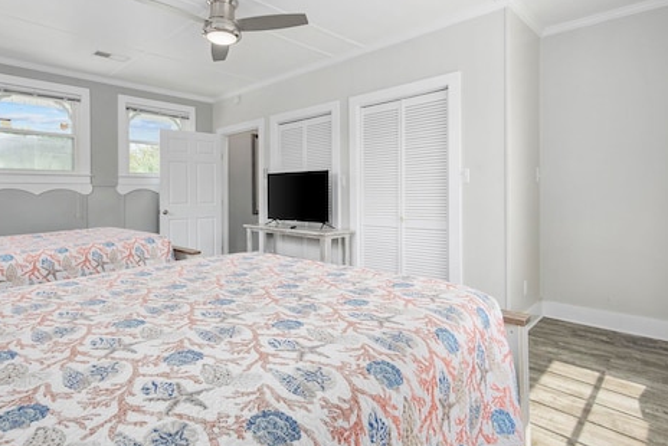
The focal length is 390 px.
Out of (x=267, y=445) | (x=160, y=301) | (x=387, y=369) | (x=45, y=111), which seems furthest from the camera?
(x=45, y=111)

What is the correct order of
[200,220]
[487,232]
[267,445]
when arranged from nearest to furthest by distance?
[267,445], [487,232], [200,220]

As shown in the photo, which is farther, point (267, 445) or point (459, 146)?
point (459, 146)

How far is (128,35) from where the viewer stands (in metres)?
3.24

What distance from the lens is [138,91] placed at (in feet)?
15.6

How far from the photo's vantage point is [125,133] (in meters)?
4.65

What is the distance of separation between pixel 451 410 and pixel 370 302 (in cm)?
38

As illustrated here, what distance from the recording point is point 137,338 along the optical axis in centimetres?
99

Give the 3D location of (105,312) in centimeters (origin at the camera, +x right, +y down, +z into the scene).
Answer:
(-73, 29, 119)

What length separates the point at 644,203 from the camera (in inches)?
136

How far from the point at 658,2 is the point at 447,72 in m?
1.57

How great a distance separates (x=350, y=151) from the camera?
13.5 ft

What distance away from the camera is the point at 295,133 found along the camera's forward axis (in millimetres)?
4673

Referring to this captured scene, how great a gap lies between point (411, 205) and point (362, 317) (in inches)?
104

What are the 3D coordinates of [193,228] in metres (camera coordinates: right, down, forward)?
(-1.90, 0.06, 5.09)

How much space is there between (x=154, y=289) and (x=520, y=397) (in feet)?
4.88

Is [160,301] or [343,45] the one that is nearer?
[160,301]

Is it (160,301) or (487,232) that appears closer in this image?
(160,301)

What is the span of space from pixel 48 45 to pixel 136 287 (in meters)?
3.33

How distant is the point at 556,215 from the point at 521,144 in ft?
2.73

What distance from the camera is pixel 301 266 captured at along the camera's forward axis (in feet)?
6.37

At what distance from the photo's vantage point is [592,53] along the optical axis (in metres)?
3.56

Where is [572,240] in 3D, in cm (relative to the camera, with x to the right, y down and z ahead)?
(207, 14, 379)
